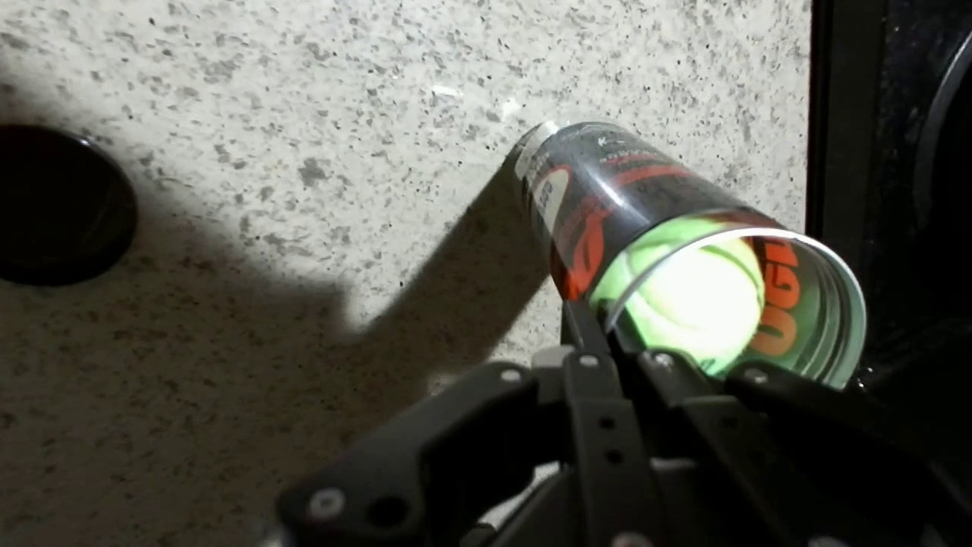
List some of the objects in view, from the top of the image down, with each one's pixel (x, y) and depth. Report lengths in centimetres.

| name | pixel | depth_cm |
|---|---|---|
| black stove | [890, 175] | 41.6 |
| black round lid | [68, 211] | 26.1 |
| green tennis ball | [706, 304] | 19.1 |

